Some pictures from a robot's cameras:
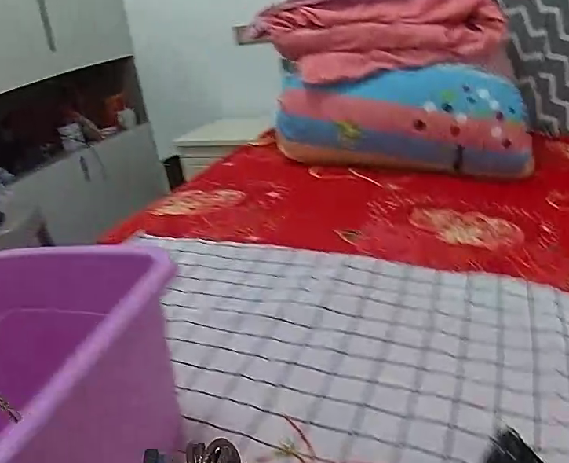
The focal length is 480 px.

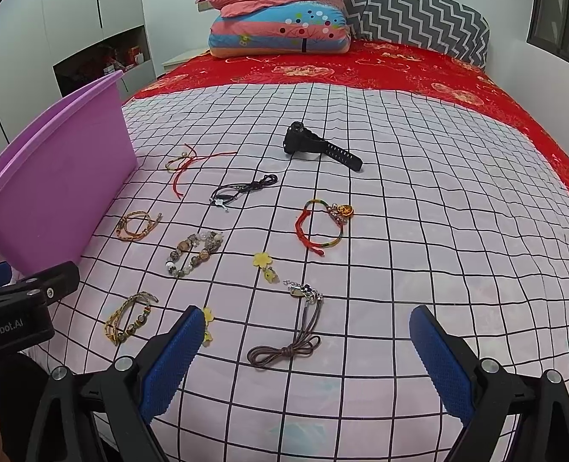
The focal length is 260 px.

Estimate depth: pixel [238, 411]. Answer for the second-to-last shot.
around 46.0 centimeters
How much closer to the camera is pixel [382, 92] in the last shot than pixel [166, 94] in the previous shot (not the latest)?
175.1 centimeters
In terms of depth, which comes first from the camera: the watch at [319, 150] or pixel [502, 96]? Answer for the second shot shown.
the watch at [319, 150]
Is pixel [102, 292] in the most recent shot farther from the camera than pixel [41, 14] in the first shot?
nope
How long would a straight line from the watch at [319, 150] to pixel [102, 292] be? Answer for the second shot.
around 38.0 centimeters
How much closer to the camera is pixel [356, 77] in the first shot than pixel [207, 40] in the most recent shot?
58.8 centimeters
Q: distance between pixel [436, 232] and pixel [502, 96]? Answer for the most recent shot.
around 118.0 centimeters
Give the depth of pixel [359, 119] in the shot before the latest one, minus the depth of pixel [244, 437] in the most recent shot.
94.4 centimeters
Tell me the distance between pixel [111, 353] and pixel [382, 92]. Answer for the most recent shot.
around 80.4 centimeters
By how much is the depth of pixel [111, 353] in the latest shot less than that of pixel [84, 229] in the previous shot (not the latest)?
186.7 centimeters
